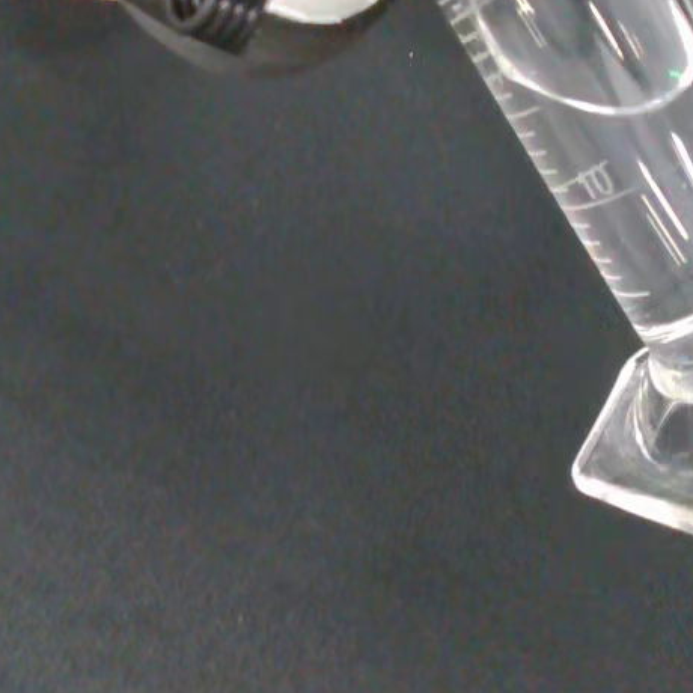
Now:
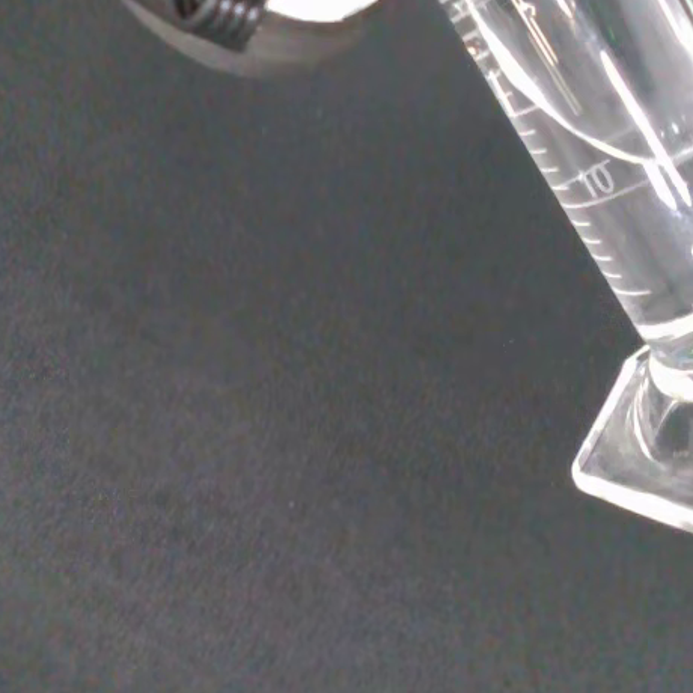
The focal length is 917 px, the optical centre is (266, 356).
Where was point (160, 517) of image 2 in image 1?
[94, 642]
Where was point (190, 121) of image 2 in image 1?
[126, 220]
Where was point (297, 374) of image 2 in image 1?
[242, 470]
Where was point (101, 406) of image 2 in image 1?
[32, 517]
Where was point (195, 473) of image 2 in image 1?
[132, 589]
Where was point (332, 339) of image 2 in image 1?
[277, 430]
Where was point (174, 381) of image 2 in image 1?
[110, 486]
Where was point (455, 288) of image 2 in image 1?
[406, 368]
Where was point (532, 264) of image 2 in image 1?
[486, 338]
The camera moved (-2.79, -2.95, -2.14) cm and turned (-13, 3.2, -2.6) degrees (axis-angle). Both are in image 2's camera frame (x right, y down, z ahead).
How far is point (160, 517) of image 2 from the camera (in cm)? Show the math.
In image 1: (94, 642)
Lens distortion: small
Without the rotation = (94, 642) rotated by (13, -3.2, 2.6) degrees = (41, 419)
Disparity in x = 41 - 160 = -119 px
Pixels from centre = 41 - 266 = -225 px
Depth = (focal length · move right - pixels from centre · move ahead) / disparity = (917 · (-2.79) - (-225) · (-2.14)) / (-119) = (-2558.43 - 481.5) / (-119) = -3039.93 / (-119) = 25.5 cm
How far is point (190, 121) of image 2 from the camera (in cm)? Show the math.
In image 1: (126, 220)
Lens distortion: small
Without the rotation = (126, 220) rotated by (13, -3.2, 2.6) degrees = (74, -15)
Disparity in y = -15 - 121 = -136 px
Pixels from centre = -15 - 356 = -371 px
Depth = (focal length · move down - pixels from centre · move ahead) / disparity = (917 · (-2.95) - (-371) · (-2.14)) / (-136) = (-2705.15 - 793.94) / (-136) = -3499.09 / (-136) = 25.7 cm
